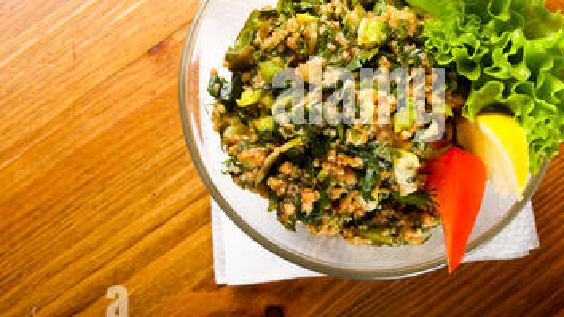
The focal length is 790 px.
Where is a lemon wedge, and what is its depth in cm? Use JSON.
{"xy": [497, 150], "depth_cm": 34.1}
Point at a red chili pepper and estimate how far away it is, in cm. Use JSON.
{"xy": [456, 196], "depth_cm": 35.5}
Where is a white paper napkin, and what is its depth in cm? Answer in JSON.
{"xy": [247, 250], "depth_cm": 43.2}
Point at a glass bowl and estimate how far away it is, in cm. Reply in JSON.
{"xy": [220, 35], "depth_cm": 41.5}
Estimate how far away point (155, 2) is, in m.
0.465
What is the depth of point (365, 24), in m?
0.360
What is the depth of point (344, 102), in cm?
35.5
